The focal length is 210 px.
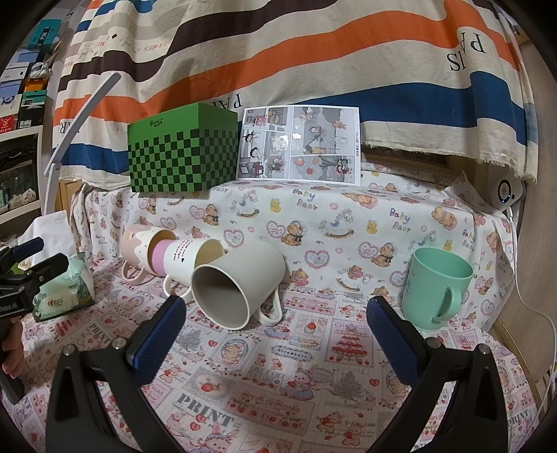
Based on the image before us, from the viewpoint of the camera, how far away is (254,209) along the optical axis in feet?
0.978

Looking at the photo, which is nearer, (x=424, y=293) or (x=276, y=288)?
(x=424, y=293)

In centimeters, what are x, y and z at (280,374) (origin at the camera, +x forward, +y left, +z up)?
(17.3, -0.4, -13.4)

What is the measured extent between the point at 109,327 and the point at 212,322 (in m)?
0.148

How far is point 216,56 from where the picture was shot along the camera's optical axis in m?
0.294

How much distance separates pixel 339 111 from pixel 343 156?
0.094 m

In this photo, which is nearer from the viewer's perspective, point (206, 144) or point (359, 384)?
point (359, 384)

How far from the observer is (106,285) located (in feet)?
0.911

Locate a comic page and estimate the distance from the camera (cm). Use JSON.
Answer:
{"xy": [299, 144], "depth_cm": 35.9}

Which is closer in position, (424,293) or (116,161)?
(424,293)

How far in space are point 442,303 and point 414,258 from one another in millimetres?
69

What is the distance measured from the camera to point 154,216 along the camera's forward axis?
0.350 m

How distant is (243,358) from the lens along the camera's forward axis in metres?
0.191

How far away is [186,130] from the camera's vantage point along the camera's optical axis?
260mm

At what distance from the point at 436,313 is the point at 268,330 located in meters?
0.206

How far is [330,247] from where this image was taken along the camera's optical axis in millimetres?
291

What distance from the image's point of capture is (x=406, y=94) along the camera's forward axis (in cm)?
22.8

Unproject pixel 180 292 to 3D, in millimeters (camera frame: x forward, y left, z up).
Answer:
(291, 146, -87)
